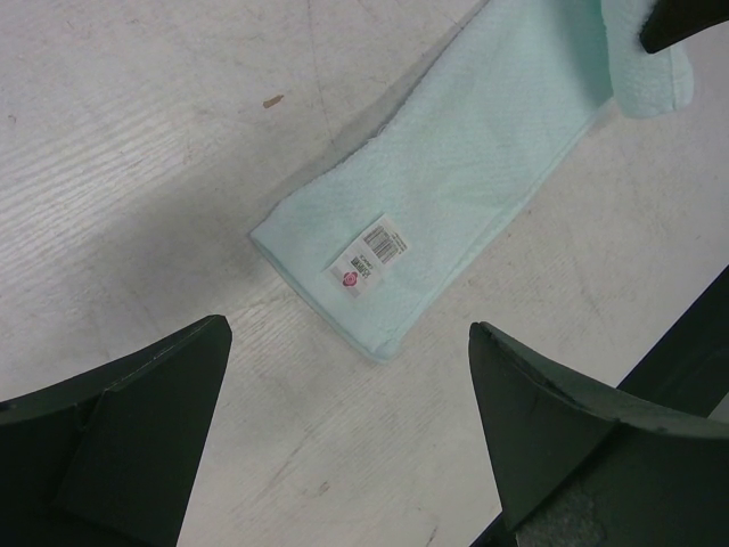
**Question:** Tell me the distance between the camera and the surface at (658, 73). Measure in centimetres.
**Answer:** 26.9cm

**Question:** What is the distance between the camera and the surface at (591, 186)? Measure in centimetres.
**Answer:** 34.5cm

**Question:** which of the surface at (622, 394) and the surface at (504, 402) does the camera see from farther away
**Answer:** the surface at (504, 402)

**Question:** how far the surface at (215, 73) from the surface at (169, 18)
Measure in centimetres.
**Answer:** 3.0cm

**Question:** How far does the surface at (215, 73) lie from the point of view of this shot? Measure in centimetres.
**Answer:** 21.9cm

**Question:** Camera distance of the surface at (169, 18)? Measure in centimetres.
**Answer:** 20.7cm

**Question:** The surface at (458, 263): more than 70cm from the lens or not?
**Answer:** no

